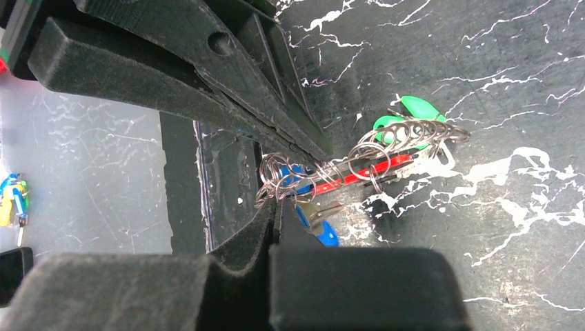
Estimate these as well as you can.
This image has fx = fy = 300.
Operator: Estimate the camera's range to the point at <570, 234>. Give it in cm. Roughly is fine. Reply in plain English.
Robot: Looking through the camera, the point at <570, 234> is about 19 cm away.
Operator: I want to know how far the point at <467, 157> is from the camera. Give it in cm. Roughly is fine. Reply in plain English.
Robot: The distance between the lens and the point at <467, 157> is 22 cm.
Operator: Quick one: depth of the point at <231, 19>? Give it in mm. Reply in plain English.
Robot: The point at <231, 19> appears at a camera distance of 134 mm.
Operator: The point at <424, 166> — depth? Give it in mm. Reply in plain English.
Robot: The point at <424, 166> appears at a camera distance of 228 mm.
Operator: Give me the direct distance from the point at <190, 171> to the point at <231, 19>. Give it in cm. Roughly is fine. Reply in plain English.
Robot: The point at <231, 19> lies at a distance from the point at <190, 171> of about 22 cm.
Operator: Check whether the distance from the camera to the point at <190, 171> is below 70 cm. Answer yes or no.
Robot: Yes
